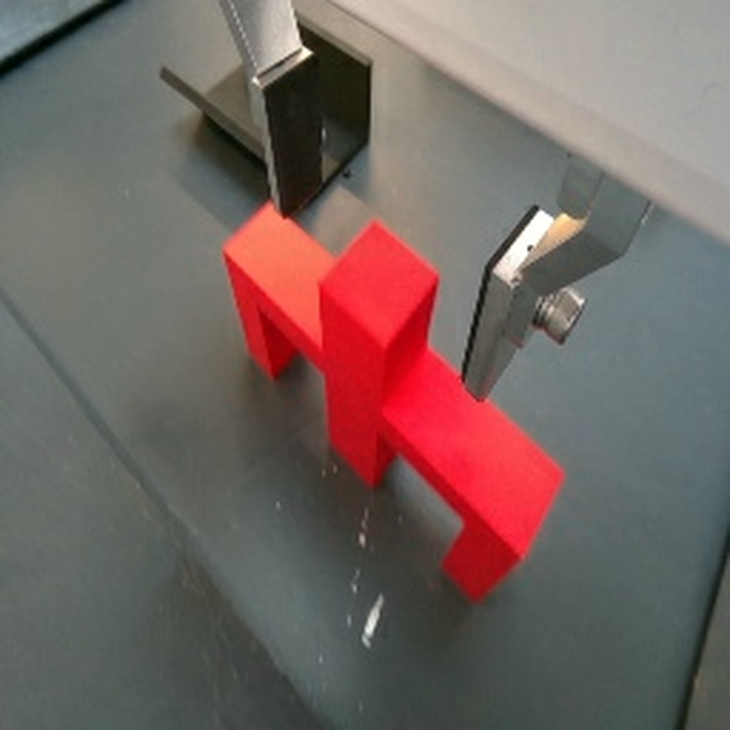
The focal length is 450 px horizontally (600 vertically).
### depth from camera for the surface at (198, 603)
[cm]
18.8 centimetres

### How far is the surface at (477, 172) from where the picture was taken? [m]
0.320 metres

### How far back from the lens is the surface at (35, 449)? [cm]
20.6 centimetres

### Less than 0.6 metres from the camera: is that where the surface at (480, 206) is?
yes

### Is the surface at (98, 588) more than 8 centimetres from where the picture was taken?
yes

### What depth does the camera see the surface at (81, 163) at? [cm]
32.0 centimetres

